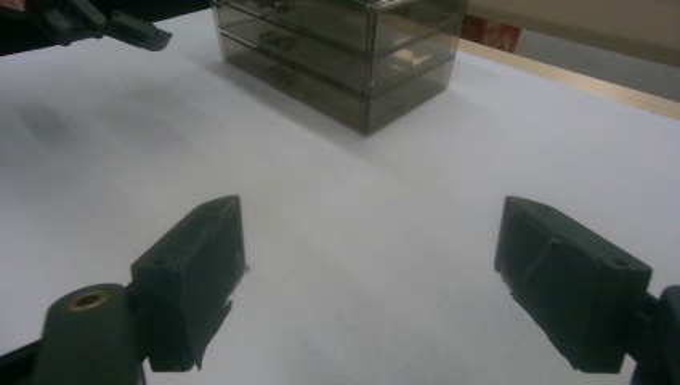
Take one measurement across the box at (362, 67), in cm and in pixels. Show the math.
Physical size ≈ 23.5 cm
Edge pixels: (238, 67), (451, 67)
Size in pixels = 451 - 238 = 213 px
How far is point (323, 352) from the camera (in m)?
0.175
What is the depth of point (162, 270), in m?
0.062
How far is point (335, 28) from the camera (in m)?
0.272
